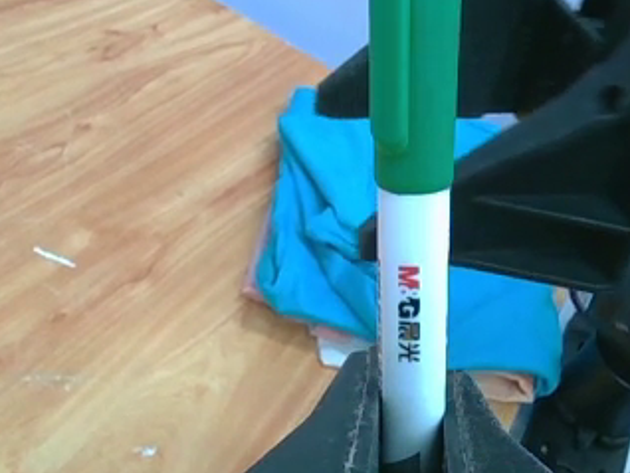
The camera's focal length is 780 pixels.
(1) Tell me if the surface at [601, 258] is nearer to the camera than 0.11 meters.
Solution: No.
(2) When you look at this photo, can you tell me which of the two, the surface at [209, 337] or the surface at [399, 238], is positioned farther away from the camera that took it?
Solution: surface at [209, 337]
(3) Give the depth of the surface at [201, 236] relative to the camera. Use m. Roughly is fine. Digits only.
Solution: 0.54
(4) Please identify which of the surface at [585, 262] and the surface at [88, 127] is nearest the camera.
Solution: surface at [585, 262]
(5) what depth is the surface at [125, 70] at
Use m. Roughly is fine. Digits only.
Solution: 0.66
